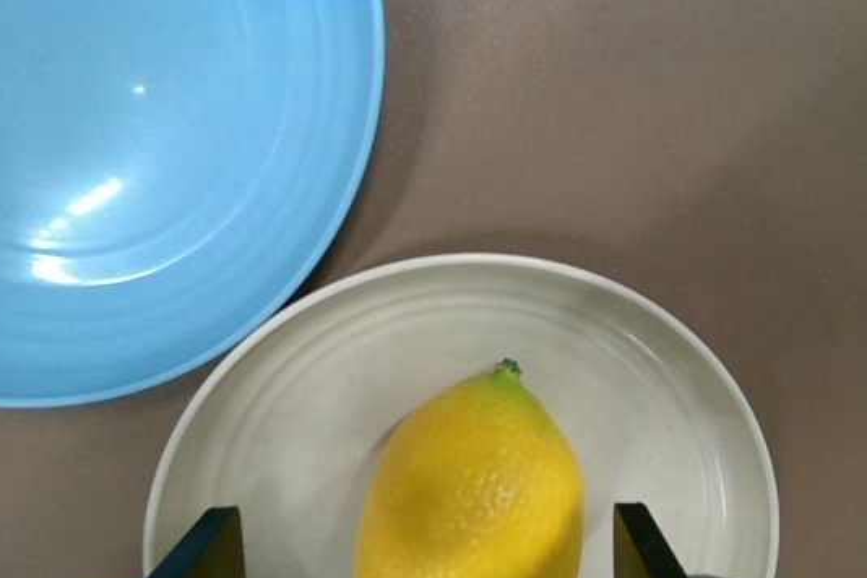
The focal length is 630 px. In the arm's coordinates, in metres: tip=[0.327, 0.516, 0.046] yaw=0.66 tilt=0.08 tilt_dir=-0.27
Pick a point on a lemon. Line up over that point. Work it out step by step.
Lemon: pixel (471, 528)
Spot straight below the gripper: (430, 513)
Offset right in the picture ≈ 0.010 m
Offset up in the picture ≈ 0.002 m
Picture right, in the arm's axes = (cos(yaw), sin(yaw)) = (cos(0.66), sin(0.66)) = (0.790, 0.613)
Picture up, in the arm's axes = (-sin(yaw), cos(yaw)) = (-0.613, 0.790)
Move = offset right × picture right + offset up × picture up = 0.010 × (0.790, 0.613) + 0.002 × (-0.613, 0.790) = (0.007, 0.008) m
Target = tip + move = (0.327, 0.516) + (0.007, 0.008) = (0.334, 0.524) m
Length of the move = √(0.007² + 0.008²) = 0.011 m
Lined up before the move (within 0.02 m)? 0.011 < 0.02, so yes
